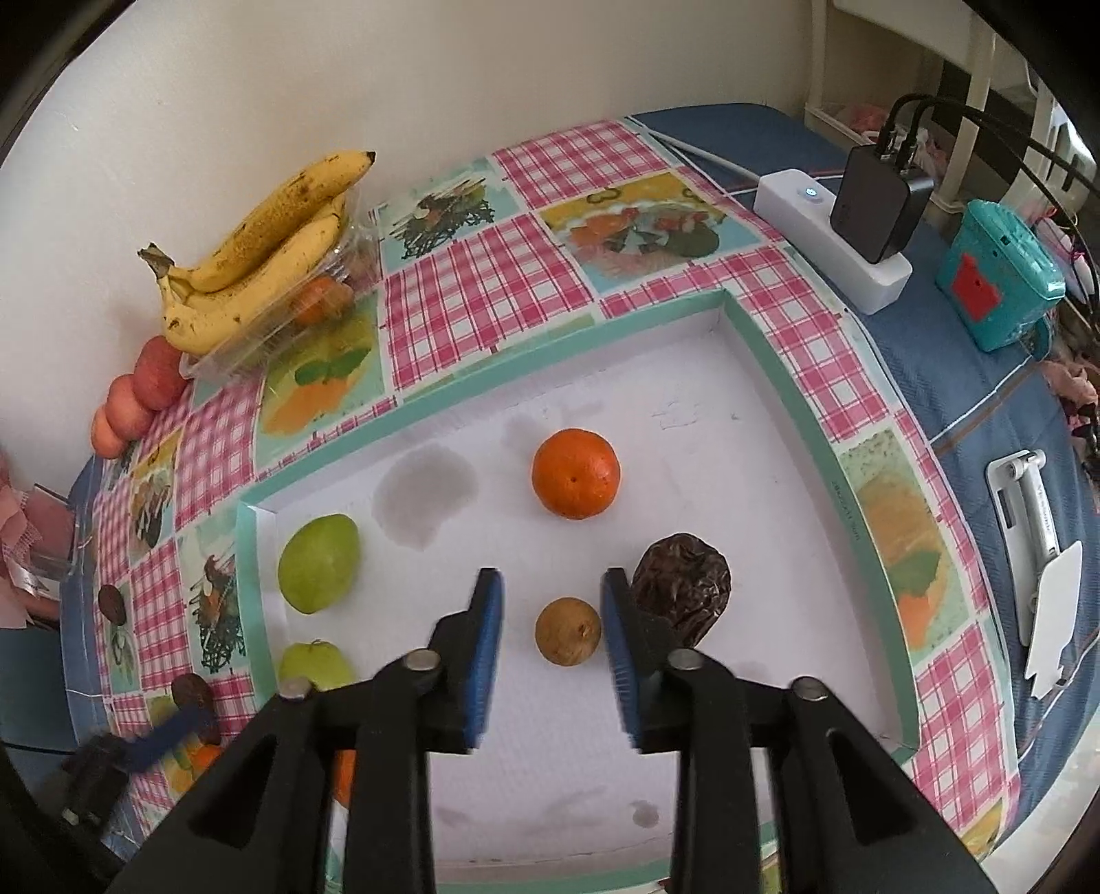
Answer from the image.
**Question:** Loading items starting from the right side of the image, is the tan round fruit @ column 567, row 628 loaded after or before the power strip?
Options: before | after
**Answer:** after

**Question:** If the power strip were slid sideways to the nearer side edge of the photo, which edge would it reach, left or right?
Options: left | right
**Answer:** right

